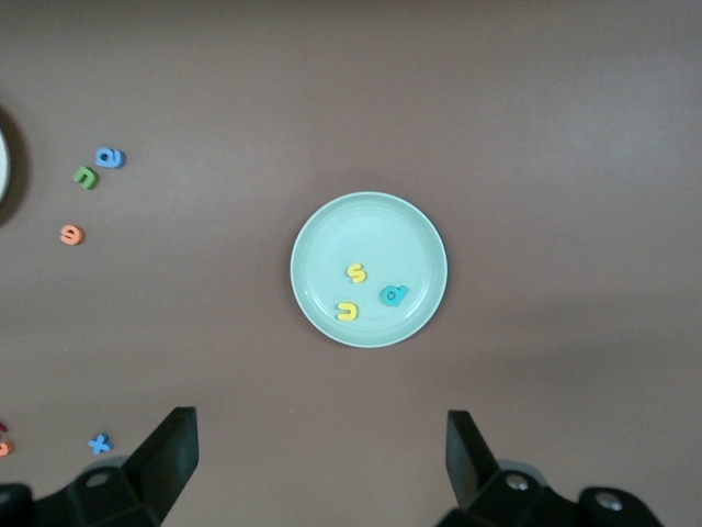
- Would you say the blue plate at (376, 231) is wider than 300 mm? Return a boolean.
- false
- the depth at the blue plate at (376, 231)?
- approx. 554 mm
